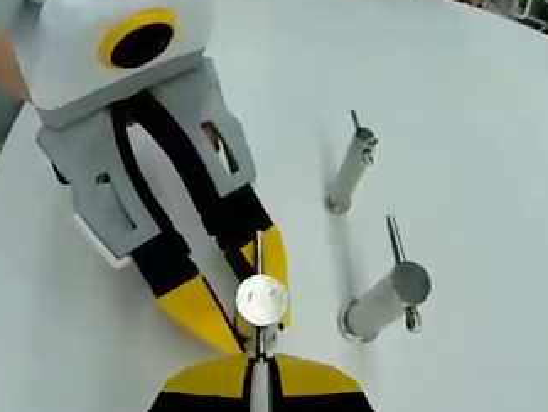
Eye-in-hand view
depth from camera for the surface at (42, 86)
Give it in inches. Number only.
3.7
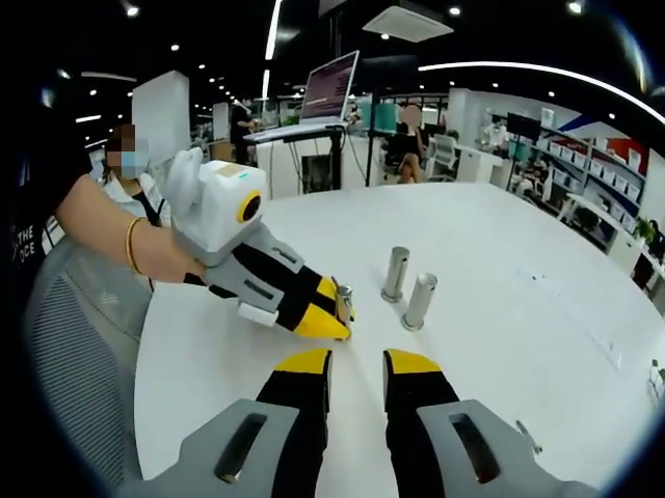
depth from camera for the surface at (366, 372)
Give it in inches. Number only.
7.0
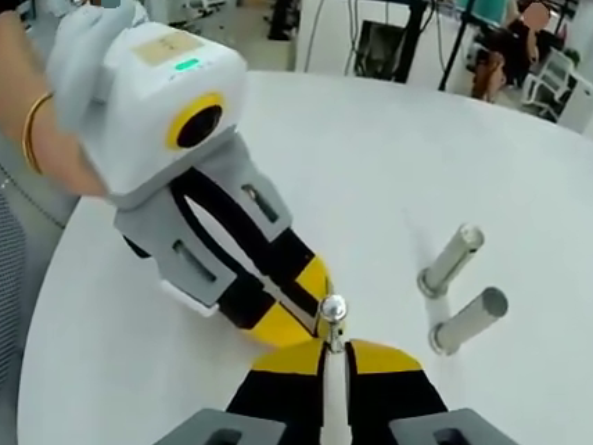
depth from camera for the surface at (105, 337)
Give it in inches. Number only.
6.5
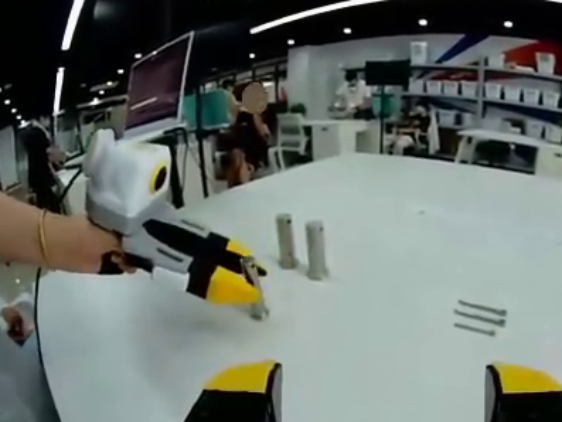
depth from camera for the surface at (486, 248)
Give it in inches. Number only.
13.6
